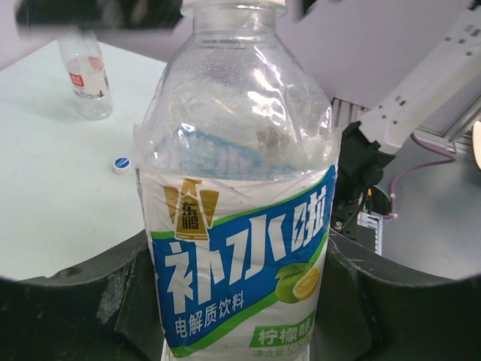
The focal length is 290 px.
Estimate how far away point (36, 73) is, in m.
0.656
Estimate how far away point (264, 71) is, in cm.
8.6
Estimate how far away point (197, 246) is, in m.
0.085
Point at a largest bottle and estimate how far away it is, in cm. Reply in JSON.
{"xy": [237, 141], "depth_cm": 7.9}
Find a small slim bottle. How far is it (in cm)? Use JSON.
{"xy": [80, 52], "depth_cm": 48.7}
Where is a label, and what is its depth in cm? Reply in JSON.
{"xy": [237, 247], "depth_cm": 8.5}
